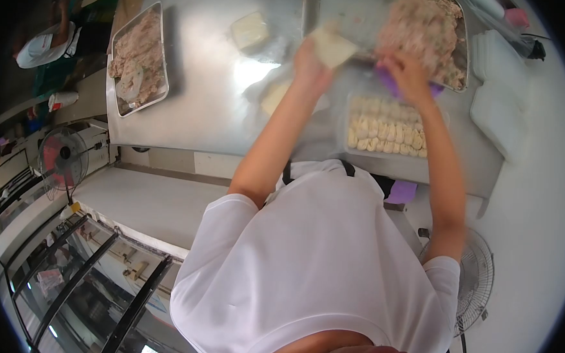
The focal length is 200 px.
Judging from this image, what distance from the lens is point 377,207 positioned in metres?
0.324

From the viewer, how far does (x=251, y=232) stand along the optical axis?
0.781ft

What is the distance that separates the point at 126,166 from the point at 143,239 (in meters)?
1.431

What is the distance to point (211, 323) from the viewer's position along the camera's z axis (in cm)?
15.3

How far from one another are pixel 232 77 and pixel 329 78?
323 millimetres

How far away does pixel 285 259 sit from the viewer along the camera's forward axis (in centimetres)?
20.6

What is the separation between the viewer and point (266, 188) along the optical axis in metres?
0.381

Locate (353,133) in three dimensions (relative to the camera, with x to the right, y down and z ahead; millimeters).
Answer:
(182, -113, 483)

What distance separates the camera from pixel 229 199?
336 mm

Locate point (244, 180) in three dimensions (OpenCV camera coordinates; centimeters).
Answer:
(-6.9, 0.6, 35.8)

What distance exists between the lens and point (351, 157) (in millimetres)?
576

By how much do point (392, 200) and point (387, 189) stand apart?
709 mm

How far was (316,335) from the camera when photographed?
13.2 cm

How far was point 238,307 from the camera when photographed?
17.0 centimetres

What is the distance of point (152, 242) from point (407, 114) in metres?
1.321

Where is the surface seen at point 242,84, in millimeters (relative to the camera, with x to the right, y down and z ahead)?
(-113, -264, 515)

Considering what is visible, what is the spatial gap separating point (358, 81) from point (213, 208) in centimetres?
47.0
